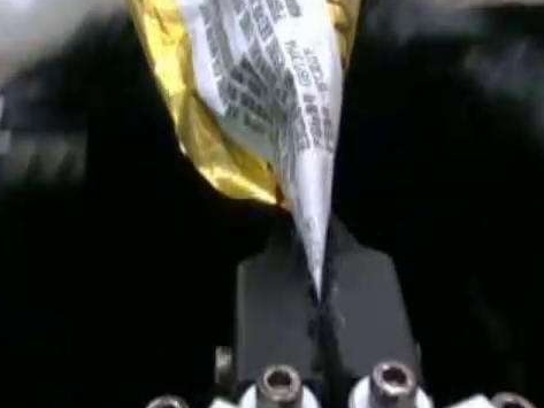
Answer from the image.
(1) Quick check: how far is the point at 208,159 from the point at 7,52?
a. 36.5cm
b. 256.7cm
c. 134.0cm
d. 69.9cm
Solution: a
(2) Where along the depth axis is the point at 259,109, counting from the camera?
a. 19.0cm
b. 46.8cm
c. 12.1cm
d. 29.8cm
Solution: c
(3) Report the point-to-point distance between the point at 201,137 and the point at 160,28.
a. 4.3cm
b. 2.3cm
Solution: b
